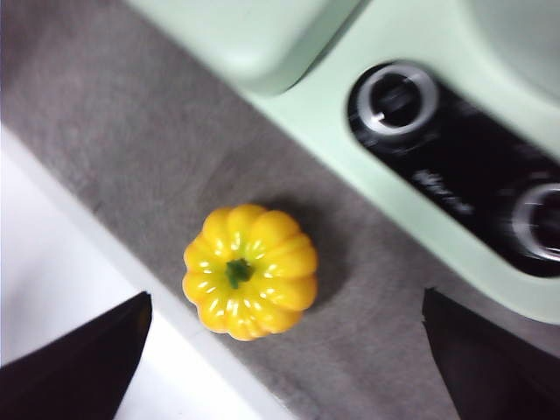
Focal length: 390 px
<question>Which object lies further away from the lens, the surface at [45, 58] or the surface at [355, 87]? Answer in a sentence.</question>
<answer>The surface at [45, 58] sits farther back.</answer>
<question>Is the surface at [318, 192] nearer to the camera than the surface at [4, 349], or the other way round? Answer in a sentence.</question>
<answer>The surface at [318, 192] is closer.</answer>
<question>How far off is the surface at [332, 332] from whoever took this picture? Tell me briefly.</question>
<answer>Roughly 258 mm from the viewpoint.</answer>
